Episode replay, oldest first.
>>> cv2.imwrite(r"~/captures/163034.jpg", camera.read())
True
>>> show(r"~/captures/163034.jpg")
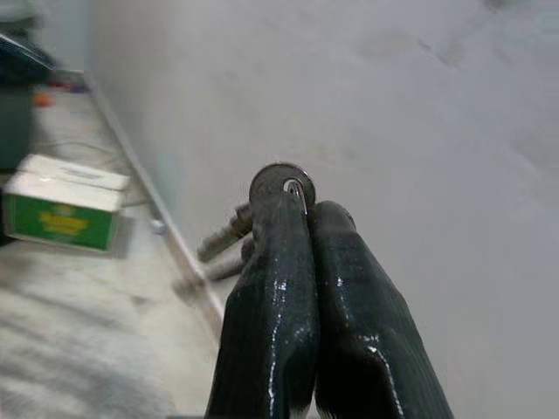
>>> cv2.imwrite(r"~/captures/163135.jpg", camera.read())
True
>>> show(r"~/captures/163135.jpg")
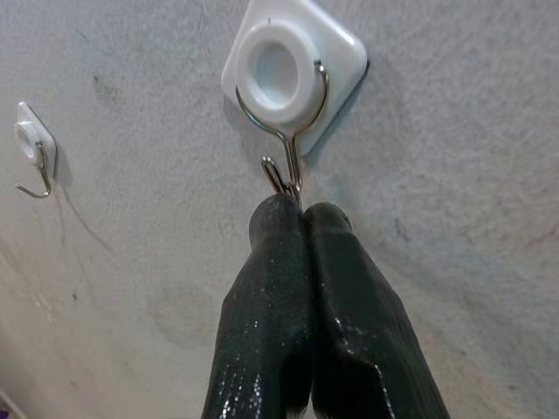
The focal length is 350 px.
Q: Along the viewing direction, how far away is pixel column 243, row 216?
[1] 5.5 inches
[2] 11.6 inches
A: 1
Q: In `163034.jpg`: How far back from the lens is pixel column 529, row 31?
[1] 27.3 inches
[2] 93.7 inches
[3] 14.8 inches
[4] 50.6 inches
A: 3
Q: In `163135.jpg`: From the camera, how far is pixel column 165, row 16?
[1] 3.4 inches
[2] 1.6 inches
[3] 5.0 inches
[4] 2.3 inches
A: 3
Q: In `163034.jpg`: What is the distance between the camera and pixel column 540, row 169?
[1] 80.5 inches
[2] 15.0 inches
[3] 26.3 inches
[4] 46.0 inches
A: 2
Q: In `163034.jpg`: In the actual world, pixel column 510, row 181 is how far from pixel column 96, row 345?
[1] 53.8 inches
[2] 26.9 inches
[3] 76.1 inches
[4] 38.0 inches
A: 4
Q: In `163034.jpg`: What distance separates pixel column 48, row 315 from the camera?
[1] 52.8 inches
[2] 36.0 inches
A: 2
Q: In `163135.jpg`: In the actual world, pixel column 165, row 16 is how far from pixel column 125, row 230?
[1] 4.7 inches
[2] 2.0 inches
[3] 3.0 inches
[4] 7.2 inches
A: 1
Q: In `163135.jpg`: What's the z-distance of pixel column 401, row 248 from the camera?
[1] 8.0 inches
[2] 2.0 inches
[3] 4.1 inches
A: 3
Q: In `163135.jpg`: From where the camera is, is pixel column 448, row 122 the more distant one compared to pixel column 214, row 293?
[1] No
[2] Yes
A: 1
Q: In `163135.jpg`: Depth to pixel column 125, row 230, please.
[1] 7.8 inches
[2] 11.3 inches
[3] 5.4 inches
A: 1
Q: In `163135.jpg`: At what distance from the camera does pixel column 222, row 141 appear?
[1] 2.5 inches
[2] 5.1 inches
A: 2
